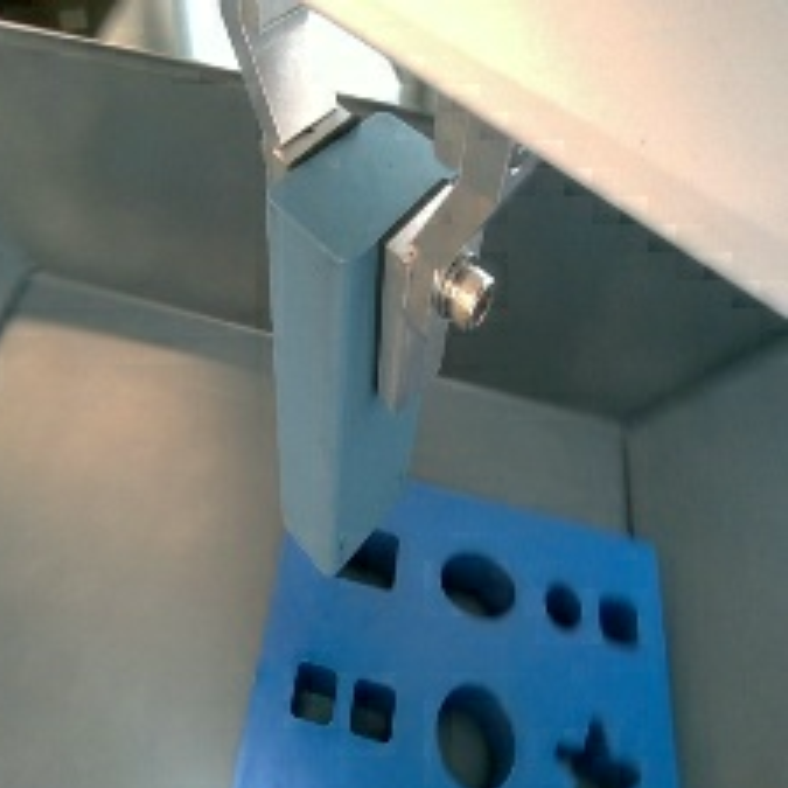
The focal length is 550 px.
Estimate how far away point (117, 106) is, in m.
0.364
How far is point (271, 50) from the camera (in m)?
0.112
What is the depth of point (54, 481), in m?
0.401
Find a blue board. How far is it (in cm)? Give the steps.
Pixel: (478, 705)
Edge pixels: (253, 691), (667, 691)
Size in the image = 667 - 253 = 414 px
True size ≈ 23.2 cm
Depth = focal length · true size / size in the image = 550 · 23.2 / 414 = 30.8 cm
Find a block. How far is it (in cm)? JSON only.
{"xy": [344, 453], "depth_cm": 14.9}
